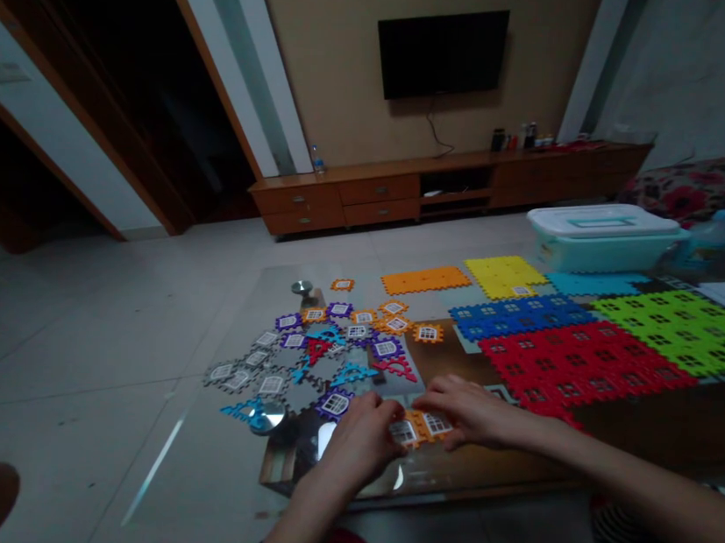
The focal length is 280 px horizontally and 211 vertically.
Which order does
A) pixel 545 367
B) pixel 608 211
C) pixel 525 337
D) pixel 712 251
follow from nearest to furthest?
pixel 545 367 < pixel 525 337 < pixel 712 251 < pixel 608 211

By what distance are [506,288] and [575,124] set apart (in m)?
2.292

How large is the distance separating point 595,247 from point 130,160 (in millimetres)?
2663

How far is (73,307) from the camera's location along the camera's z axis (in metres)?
1.580

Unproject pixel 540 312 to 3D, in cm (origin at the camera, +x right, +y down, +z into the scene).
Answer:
(34.2, 10.4, 51.6)

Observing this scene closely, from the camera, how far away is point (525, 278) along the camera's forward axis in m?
0.619

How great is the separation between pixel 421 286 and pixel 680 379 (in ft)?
1.427

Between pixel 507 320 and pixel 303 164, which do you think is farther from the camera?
pixel 303 164

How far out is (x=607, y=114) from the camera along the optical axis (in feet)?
6.024

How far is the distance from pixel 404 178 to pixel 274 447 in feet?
5.715

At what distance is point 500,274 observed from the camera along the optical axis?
2.120 ft

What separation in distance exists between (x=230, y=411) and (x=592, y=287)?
0.732 m

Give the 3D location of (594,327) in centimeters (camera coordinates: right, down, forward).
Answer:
(40.9, 12.9, 46.9)

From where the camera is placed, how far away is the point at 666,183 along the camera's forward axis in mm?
962

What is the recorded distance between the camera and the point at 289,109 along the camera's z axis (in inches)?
64.59

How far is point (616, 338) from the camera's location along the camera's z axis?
44.4cm

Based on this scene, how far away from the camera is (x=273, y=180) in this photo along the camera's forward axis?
1949 millimetres

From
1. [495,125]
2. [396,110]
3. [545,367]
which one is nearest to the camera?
[545,367]

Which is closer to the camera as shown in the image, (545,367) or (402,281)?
(545,367)

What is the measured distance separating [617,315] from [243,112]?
210.3 centimetres

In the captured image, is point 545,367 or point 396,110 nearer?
point 545,367

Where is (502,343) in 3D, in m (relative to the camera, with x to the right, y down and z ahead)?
(0.239, 0.161, 0.461)

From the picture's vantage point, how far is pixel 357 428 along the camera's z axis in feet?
0.957
